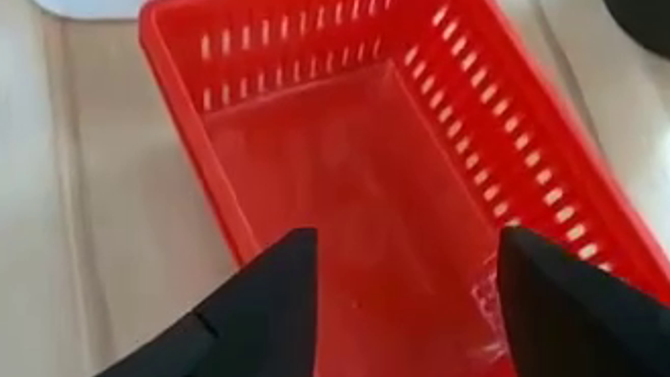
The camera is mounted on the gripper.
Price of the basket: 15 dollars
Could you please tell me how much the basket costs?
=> The basket costs 15 dollars.
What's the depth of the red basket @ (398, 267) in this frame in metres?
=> 0.239
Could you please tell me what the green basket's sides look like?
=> The basket is actually red, and its sides have rows of small slots.
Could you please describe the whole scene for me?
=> A red plastic basket with slotted sides sits on a pale, wood-like surface, with a crinkly, clear-looking item partly visible inside it. Two dark gripper fingers reach in from the bottom of the view. Part of a white object shows at the top left, and part of a black one at the top right.
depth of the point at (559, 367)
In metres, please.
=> 0.083
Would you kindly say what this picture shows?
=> It shows a gripper's view over a plastic basket resting on a light-coloured surface.
